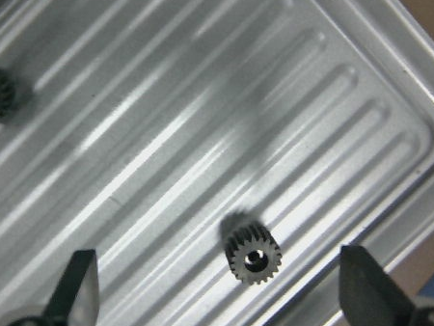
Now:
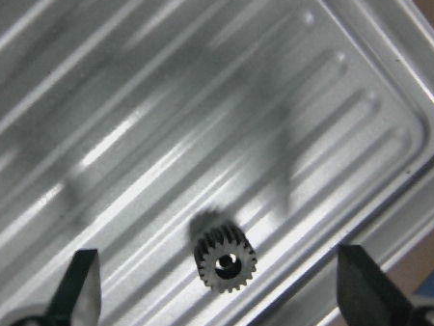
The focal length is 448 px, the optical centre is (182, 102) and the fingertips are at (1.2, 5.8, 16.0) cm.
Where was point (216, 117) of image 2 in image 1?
[241, 128]
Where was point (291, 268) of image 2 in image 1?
[313, 262]
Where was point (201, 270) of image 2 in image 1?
[232, 265]
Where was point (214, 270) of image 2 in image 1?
[244, 265]
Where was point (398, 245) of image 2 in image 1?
[411, 237]
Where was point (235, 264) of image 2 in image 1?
[263, 259]
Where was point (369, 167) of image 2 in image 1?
[382, 168]
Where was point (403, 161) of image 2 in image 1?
[413, 162]
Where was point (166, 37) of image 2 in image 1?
[194, 60]
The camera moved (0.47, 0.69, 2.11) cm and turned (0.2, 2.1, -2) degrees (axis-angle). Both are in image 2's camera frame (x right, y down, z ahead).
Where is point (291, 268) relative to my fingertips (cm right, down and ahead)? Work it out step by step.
In image 1: (313, 262)
Lens distortion: small
Corrected for the turn = (313, 262) rotated by (-0.2, -2.1, 2) degrees = (290, 266)
Disparity in y = 266 - 268 = -2 px, too small to triangulate
Estimated depth ≈ 17.9 cm
Right of the camera = (x - centre x) * depth / focal length = (291 - 182) * 17.9 / 448 = 4.4 cm
Down from the camera = (y - centre y) * depth / focal length = (268 - 102) * 17.9 / 448 = 6.6 cm
From the fingertips = (right, down, depth) - fingertips = (4.4, 6.6, 17.9) - (1.2, 5.8, 16.0) = (3.2, 0.8, 1.9) cm
If I closed now, would that point be between the fingertips? no
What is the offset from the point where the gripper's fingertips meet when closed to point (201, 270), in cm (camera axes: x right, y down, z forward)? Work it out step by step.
In image 1: (232, 265)
Lens distortion: small
Corrected for the turn = (232, 265) rotated by (-0.2, -2.1, 2) degrees = (210, 268)
Disparity in x = 210 - 201 = 9 px, too small to triangulate
Estimated depth ≈ 16.2 cm
Right of the camera = (x - centre x) * depth / focal length = (201 - 182) * 16.2 / 448 = 0.7 cm
Down from the camera = (y - centre y) * depth / focal length = (270 - 102) * 16.2 / 448 = 6.1 cm
From the fingertips = (right, down, depth) - fingertips = (0.7, 6.1, 16.2) - (1.2, 5.8, 16.0) = (-0.5, 0.3, 0.2) cm
If I closed now, would that point be between the fingertips? yes
